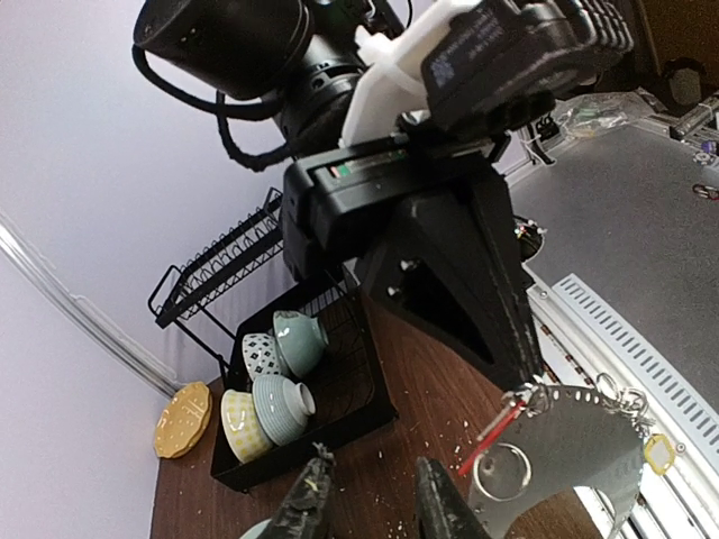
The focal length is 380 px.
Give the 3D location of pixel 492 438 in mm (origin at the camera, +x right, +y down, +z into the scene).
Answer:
(44, 57, 125)

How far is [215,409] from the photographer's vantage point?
2.324ft

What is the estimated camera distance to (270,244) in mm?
505

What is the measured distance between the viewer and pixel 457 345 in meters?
0.15

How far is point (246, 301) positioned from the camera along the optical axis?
785 mm

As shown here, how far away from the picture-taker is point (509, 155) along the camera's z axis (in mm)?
714

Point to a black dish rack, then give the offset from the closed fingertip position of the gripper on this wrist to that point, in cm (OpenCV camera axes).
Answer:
[356, 411], offset (-1.7, 10.3, 33.7)

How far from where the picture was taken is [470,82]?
0.247 feet

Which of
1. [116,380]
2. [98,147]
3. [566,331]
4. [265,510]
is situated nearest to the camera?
[566,331]

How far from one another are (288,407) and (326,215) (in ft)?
1.41

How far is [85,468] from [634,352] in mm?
884

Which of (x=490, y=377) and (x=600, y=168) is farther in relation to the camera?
(x=600, y=168)

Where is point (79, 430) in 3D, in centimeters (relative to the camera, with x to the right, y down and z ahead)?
(-56.6, 29.1, 54.5)

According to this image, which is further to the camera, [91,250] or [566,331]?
[91,250]

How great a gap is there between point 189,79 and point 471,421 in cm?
67.9

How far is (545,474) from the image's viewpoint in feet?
0.43

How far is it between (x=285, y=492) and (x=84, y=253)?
62.7cm

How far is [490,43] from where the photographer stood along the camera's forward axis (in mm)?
66
